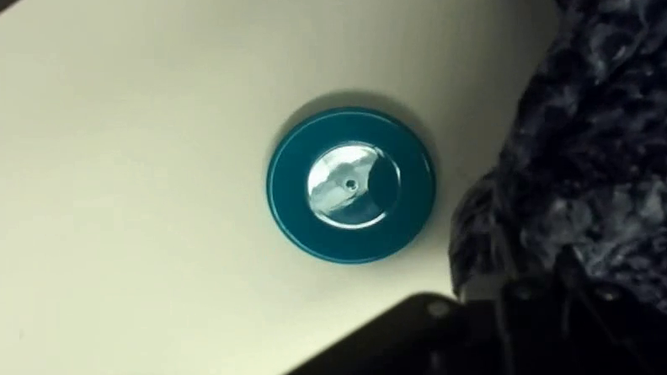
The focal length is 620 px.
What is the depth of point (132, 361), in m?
0.402
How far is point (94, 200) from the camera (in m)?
0.371
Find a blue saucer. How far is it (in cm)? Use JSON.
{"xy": [352, 179], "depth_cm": 36.8}
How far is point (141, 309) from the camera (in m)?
0.392
